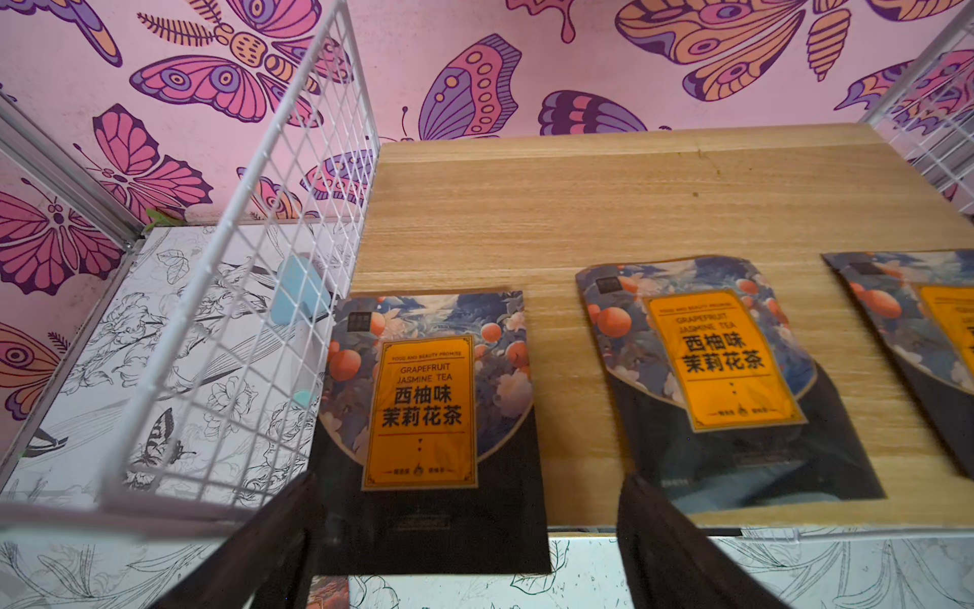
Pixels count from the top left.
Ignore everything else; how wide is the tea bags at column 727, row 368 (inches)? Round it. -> 3 inches
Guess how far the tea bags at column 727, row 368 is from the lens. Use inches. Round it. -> 5 inches
